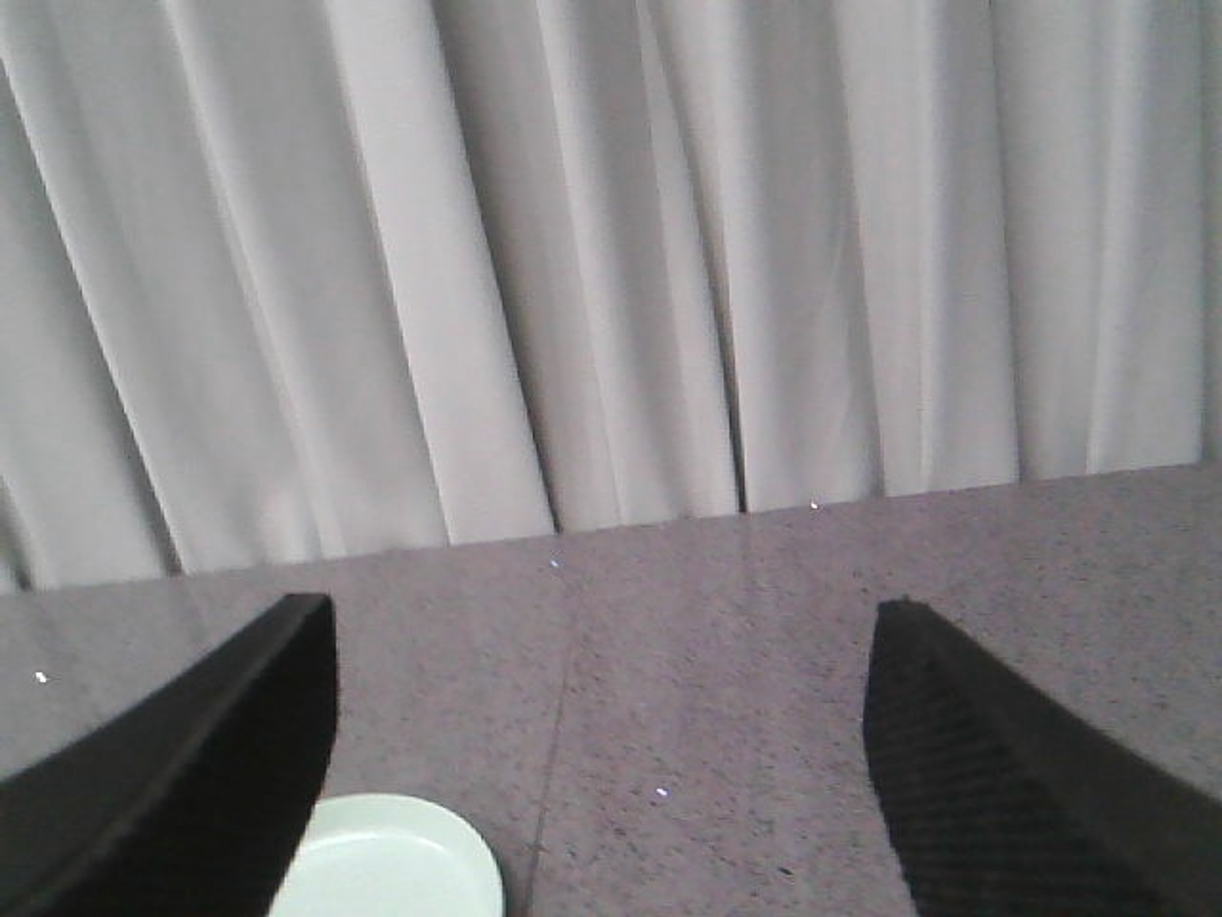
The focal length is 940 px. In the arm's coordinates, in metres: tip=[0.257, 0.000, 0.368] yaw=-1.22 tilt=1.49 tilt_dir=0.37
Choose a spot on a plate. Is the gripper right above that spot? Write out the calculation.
Plate: at (379, 854)
Spot straight below the gripper: below the image
Error right in the image ≈ -0.164 m
Error up in the image ≈ 0.254 m
Image right, in the arm's axes = (cos(yaw), sin(yaw)) = (cos(-1.22), sin(-1.22)) = (0.344, -0.939)
Image up, in the arm's axes = (-sin(yaw), cos(yaw)) = (0.939, 0.344)
Move = error right · image right + error up · image up = -0.164 · (0.344, -0.939) + 0.254 · (0.939, 0.344) = (0.182, 0.241) m
Target = tip + move = (0.257, 0.000) + (0.182, 0.241) = (0.439, 0.241) m
Distance to move = √(0.182² + 0.241²) = 0.302 m
Lined up (within 0.02 m)? 0.302 ≥ 0.02, so no
